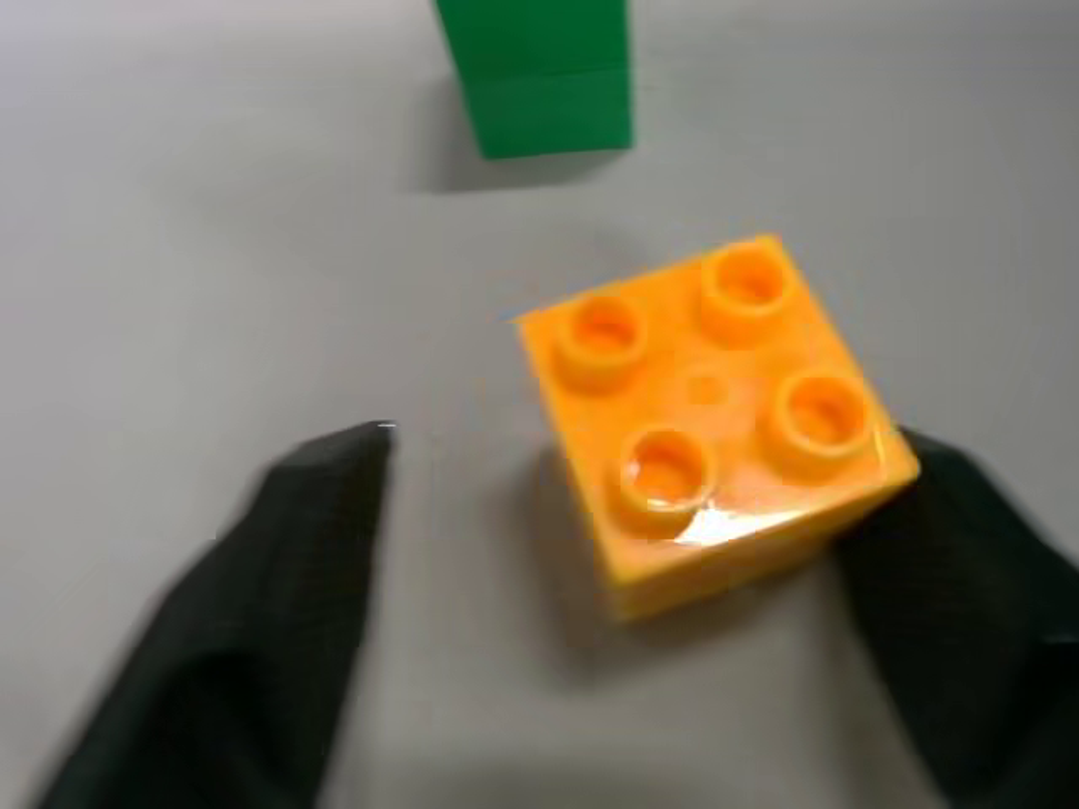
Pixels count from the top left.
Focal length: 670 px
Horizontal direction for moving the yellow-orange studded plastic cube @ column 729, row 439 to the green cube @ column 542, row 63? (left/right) Left
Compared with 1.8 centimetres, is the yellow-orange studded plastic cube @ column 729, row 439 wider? Yes
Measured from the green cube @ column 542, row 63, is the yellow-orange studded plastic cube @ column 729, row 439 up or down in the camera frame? Down
